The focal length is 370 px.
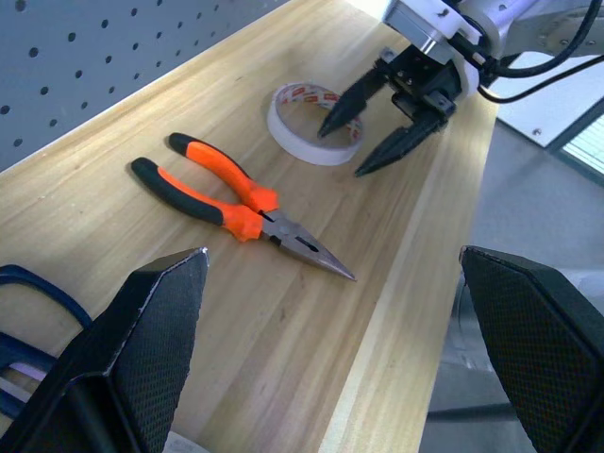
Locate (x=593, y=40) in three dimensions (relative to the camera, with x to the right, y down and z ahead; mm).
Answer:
(223, -144, 276)

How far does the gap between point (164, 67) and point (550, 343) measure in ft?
1.067

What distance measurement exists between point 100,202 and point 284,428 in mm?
173

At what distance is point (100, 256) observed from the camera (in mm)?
212

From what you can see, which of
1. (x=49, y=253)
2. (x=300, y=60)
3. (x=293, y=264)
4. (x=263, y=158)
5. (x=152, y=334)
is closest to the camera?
(x=152, y=334)

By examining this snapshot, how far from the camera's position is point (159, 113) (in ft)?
0.932

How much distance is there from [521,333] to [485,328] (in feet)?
0.053

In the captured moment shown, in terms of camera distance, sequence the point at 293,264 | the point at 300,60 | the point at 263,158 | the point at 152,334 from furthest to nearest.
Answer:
1. the point at 300,60
2. the point at 263,158
3. the point at 293,264
4. the point at 152,334

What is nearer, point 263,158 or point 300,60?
point 263,158

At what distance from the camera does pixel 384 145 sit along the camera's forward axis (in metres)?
0.291

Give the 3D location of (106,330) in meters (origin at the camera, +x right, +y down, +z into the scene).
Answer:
(-0.033, 0.017, 0.062)

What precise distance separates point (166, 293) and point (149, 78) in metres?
0.274

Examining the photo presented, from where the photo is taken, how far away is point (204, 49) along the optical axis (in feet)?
1.117

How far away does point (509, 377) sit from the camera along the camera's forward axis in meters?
0.080

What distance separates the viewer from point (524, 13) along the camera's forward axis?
0.908 ft

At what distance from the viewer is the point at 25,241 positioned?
0.203 m

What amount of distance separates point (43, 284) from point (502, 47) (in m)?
0.357

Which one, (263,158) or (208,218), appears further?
(263,158)

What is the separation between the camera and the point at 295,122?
32.9 centimetres

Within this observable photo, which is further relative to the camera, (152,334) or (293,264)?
(293,264)

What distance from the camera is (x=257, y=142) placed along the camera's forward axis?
301 mm

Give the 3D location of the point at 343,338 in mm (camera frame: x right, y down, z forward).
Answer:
(28, 69, 234)

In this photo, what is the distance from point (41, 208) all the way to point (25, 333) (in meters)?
0.076
